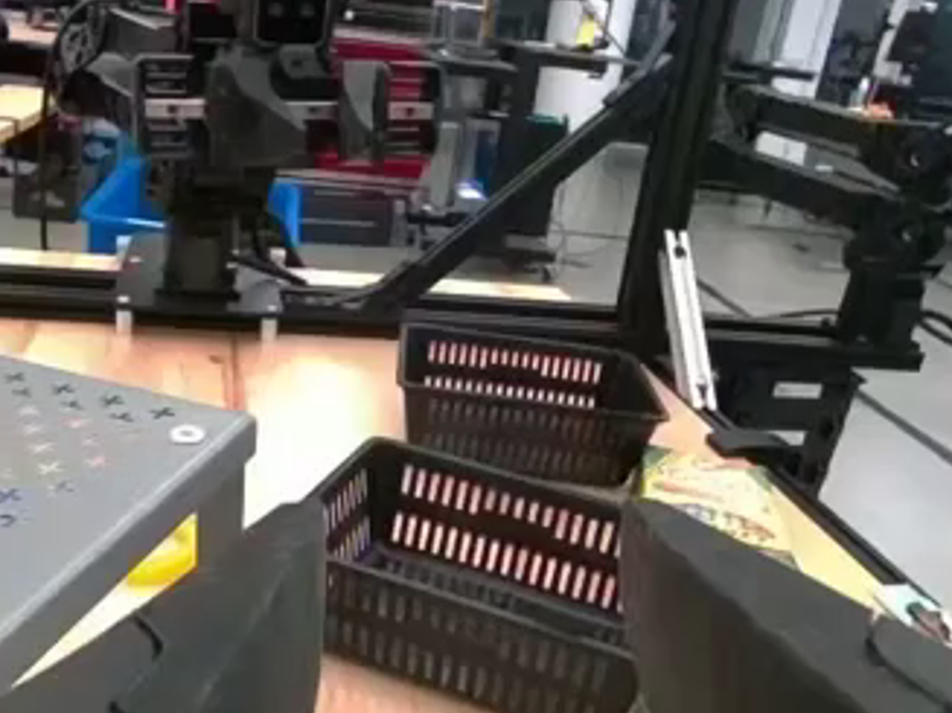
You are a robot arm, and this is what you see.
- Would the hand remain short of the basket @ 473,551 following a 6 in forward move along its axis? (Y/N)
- Y
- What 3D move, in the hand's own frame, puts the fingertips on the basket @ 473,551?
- right: 1.1 in / down: 6.7 in / forward: 11.7 in
